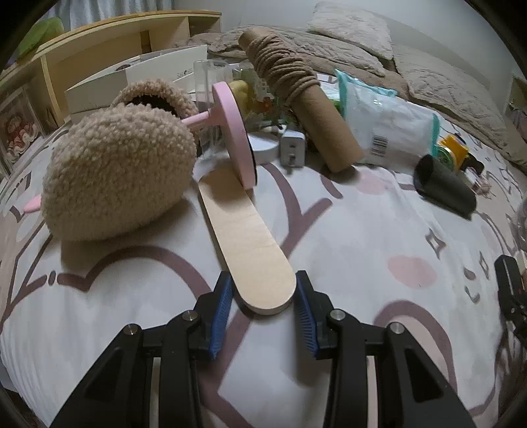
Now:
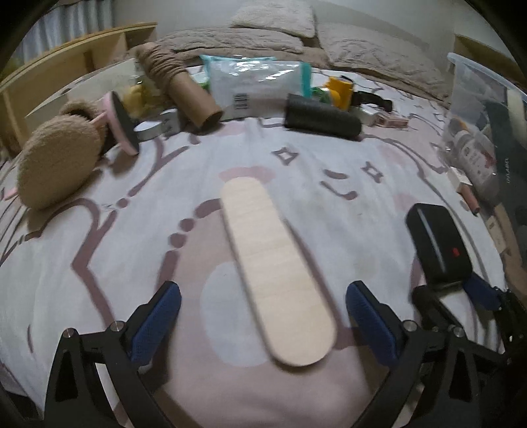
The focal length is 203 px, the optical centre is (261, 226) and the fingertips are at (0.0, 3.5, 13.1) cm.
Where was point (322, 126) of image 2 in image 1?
[450, 200]
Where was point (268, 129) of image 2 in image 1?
[406, 193]
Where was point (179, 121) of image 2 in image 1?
[304, 151]
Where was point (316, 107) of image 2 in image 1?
[454, 181]
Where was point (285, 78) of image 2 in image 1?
[421, 131]
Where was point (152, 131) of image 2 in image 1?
[265, 154]
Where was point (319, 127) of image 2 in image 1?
[447, 201]
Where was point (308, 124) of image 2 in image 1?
[440, 196]
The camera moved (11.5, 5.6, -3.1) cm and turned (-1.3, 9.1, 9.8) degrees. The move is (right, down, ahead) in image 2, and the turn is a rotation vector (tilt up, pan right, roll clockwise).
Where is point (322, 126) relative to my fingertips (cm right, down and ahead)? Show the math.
Same point in image 1: (450, 200)
Lens distortion: too large to triangulate
Depth ≈ 22.5 cm
Right of the camera ≈ 7.7 cm
Down from the camera ≈ -12.6 cm
From the fingertips = (right, down, depth) − fingertips = (7.7, -12.6, 22.5) − (0.0, 3.5, 13.1) = (7.7, -16.1, 9.4) cm
Would the fingertips close on that exact spot? no
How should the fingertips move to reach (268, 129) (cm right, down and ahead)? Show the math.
Same point in image 1: (406, 193)
Lens distortion: too large to triangulate
Depth ≈ 23.3 cm
Right of the camera ≈ 0.8 cm
Down from the camera ≈ -12.1 cm
From the fingertips = (right, down, depth) − fingertips = (0.8, -12.1, 23.3) − (0.0, 3.5, 13.1) = (0.8, -15.6, 10.2) cm
Would the fingertips close on that exact spot? no
